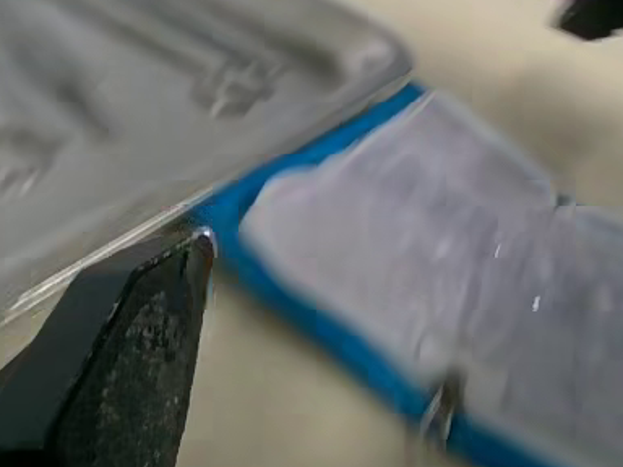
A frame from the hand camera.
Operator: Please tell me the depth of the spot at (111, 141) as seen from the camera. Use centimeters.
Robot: 23.6 cm
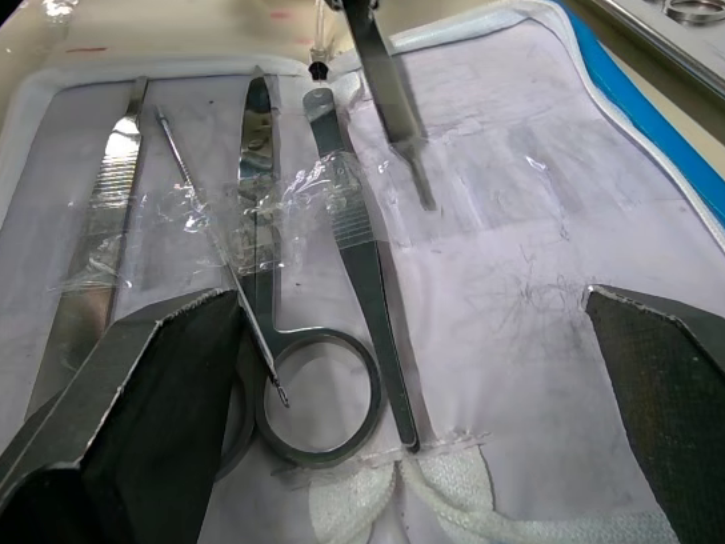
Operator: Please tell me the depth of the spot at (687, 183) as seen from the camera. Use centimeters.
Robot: 12.8 cm
